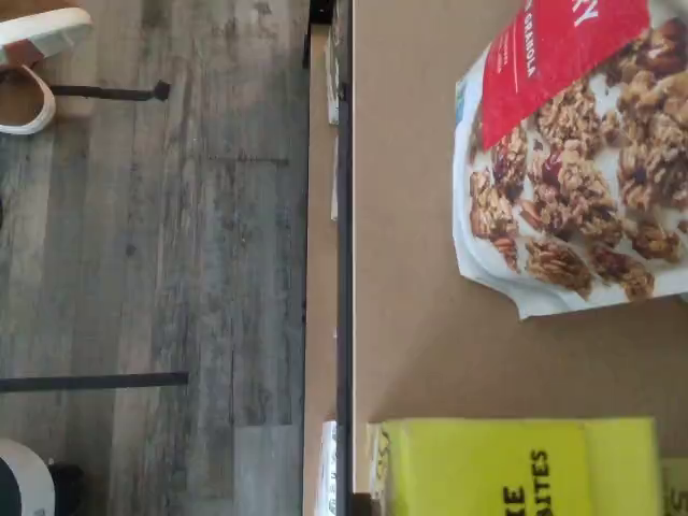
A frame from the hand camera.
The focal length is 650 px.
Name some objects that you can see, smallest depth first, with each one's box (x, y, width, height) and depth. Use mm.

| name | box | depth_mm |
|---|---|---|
| granola bag | [453, 0, 235, 318] | 210 |
| white shoe | [0, 66, 56, 69] | 1007 |

